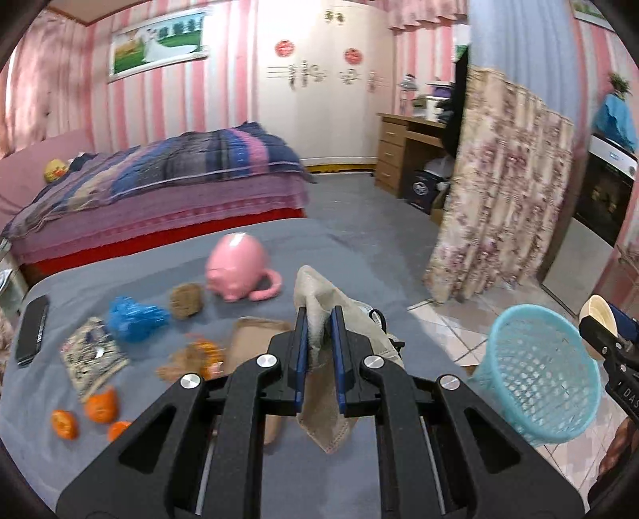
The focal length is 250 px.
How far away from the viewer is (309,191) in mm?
2129

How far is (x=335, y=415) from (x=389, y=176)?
90.16 inches

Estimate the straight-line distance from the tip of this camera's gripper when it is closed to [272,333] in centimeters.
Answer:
16.6

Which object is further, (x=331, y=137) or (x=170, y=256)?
(x=331, y=137)

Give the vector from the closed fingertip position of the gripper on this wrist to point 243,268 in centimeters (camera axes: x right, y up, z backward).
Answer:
(-9.7, 1.6, -17.8)

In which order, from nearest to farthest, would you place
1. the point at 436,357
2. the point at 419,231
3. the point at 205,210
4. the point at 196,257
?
1. the point at 436,357
2. the point at 196,257
3. the point at 205,210
4. the point at 419,231

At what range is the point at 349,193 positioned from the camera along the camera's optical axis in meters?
2.149

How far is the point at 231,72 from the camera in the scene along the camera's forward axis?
2.199m

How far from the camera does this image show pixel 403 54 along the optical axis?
79.63 inches

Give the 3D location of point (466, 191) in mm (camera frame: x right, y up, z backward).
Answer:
(495, 212, -705)

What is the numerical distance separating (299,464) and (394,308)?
22.6 cm

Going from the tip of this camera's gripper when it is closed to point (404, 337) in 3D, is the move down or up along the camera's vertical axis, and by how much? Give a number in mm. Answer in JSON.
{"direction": "down", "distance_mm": 67}

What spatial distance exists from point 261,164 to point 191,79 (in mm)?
2251

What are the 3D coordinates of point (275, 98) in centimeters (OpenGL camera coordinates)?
(-43.3, 154.9, -207.0)

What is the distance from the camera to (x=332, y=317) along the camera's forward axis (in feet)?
0.359

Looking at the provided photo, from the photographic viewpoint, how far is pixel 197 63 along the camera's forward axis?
1965 millimetres

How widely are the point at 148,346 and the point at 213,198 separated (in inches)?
38.26

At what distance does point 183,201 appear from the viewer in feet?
3.385

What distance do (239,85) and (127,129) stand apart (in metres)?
1.499

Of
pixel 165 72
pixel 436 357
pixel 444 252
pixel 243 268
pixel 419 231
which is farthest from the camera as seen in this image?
pixel 165 72

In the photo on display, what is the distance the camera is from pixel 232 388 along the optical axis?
6.1 centimetres

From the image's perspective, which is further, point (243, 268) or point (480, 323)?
point (480, 323)

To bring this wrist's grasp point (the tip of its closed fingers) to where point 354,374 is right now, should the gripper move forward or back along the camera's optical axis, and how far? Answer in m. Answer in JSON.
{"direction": "back", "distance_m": 0.057}

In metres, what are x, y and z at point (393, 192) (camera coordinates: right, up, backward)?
(0.679, 0.563, -2.143)

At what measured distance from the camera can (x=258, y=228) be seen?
471mm

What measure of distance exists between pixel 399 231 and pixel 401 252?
26.7 cm
